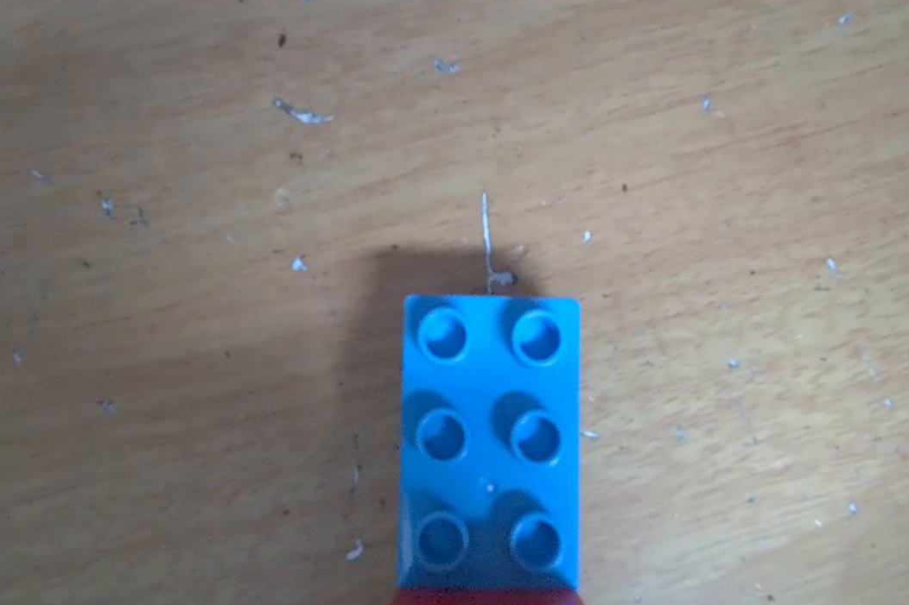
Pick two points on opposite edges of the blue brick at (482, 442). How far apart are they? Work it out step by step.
Physical size ≈ 2.9 cm
Opposite edges: (401, 441), (579, 444)
Size in the image = √((579 - 401)² + (444 - 441)²) = 178 px
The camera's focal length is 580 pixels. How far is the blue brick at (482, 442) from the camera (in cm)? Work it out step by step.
Depth = focal length × physical size / size in the image = 580 × 2.9 / 178 = 9.4 cm
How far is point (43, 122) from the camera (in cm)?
12.0
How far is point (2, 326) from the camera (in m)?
0.117
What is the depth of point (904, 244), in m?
0.124
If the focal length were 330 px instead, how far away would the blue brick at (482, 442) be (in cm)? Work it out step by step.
Depth = focal length × physical size / size in the image = 330 × 2.9 / 178 = 5.4 cm
